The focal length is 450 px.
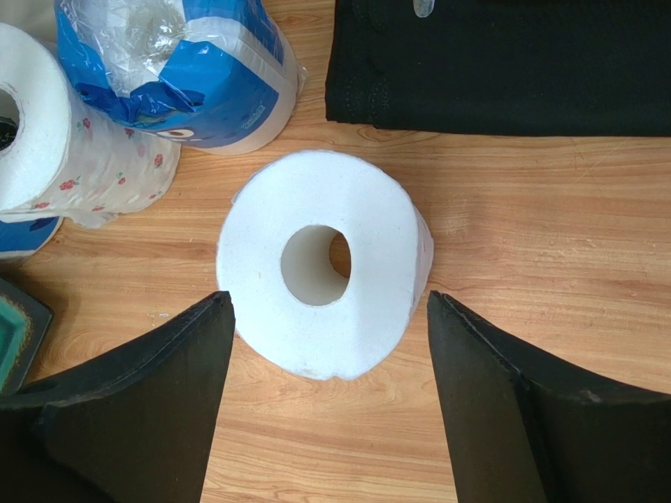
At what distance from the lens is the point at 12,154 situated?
0.256 meters

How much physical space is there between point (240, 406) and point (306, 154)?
9.05 inches

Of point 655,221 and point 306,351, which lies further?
point 655,221

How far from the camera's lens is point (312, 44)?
33.1cm

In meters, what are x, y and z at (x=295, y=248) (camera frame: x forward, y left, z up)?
(0.235, 0.021, 0.002)

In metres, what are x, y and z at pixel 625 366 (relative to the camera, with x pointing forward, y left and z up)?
(0.299, -0.192, -0.076)

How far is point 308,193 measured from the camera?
22.0 centimetres

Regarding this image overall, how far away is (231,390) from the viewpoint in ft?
1.183

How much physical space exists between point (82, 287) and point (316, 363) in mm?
267

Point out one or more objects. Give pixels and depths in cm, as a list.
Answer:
- lone roll [319, 189]: 21.9 cm

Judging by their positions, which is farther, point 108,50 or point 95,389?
point 108,50

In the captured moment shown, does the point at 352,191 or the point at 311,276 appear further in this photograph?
the point at 311,276

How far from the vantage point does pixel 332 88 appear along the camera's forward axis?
30.4 centimetres

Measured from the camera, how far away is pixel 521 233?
30.8cm

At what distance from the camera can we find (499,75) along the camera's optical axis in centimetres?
29.0

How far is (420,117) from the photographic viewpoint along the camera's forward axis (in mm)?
300

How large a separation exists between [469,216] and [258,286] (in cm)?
16.3

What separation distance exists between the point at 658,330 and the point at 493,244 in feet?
0.384
